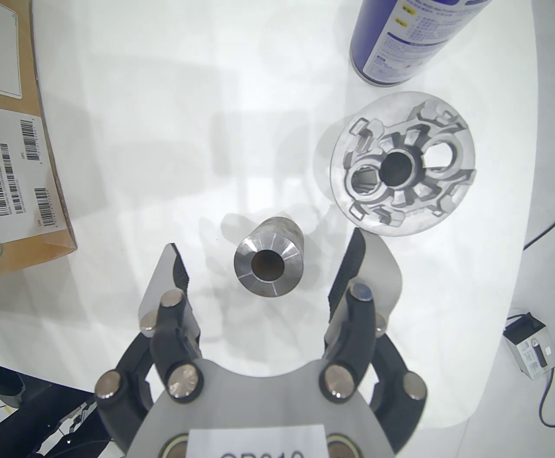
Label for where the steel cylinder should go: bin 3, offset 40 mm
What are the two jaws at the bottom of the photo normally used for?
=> Gripping and picking up objects
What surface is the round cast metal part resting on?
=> A white tabletop
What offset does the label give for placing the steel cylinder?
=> 40 mm
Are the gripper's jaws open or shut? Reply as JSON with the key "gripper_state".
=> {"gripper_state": "open"}
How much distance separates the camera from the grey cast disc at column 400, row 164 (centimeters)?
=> Roughly 8.9 cm.
